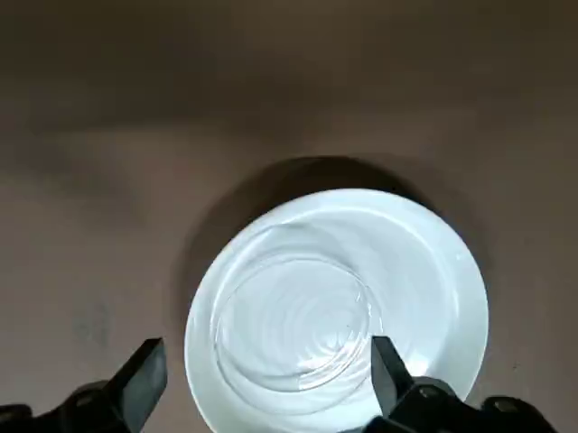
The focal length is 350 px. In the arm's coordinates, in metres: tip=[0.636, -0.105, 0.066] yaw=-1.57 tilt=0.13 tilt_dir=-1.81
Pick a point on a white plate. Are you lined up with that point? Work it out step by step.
White plate: pixel (352, 245)
Where the gripper would land: (264, 296)
Gap right in the picture ≈ 0.053 m
Gap up in the picture ≈ 0.029 m
Picture right, in the arm's axes = (cos(yaw), sin(yaw)) = (cos(-1.57), sin(-1.57)) = (0.001, -1.000)
Picture up, in the arm's axes = (-sin(yaw), cos(yaw)) = (1.000, 0.001)
Move = gap right * picture right + gap up * picture up = 0.053 * (0.001, -1.000) + 0.029 * (1.000, 0.001) = (0.029, -0.053) m
New position = tip + move = (0.636, -0.105) + (0.029, -0.053) = (0.665, -0.158) m
Length of the move = sqrt(0.029^2 + (-0.053)^2) = 0.060 m
Lined up (within 0.02 m)? 0.060 >= 0.02, so no
